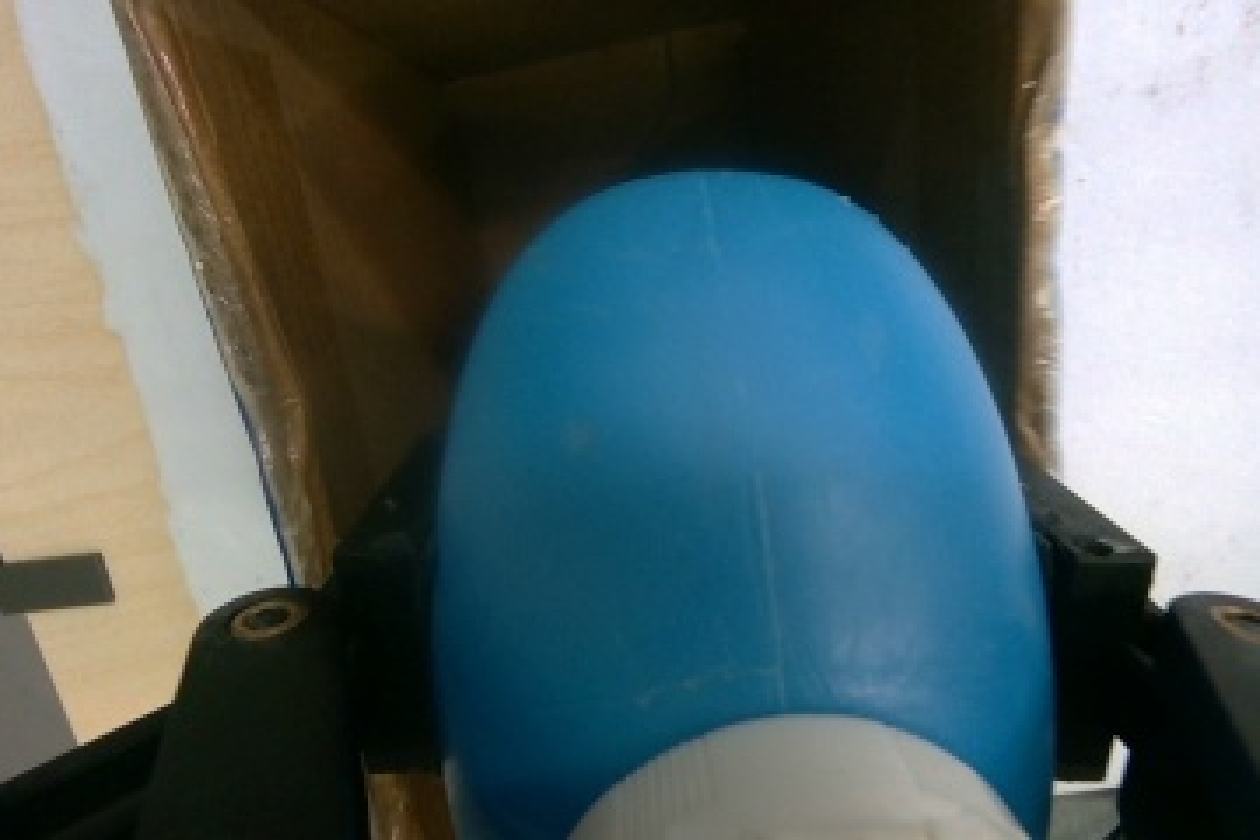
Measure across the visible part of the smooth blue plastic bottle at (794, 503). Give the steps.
Actual size ≈ 5.7 cm
Endpoints: (441, 507), (1019, 502)
Size in pixels = √((1019 − 441)² + (507 − 502)²) = 578 px
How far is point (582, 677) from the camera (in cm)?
6.4
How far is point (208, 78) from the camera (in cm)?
8.7
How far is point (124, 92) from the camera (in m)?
0.24
